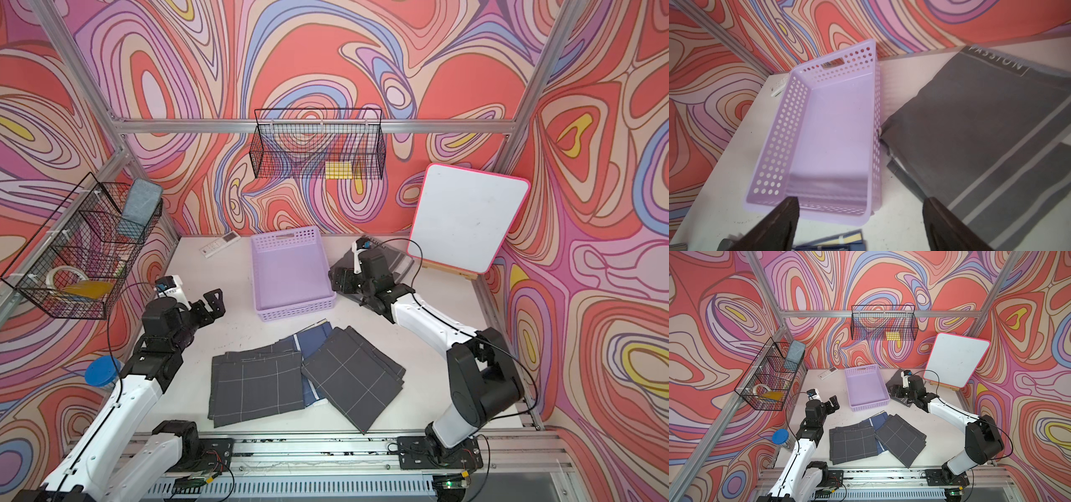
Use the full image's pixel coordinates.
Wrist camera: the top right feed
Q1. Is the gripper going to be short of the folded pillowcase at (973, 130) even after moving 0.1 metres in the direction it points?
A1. yep

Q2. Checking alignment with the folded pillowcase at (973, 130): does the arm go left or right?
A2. right

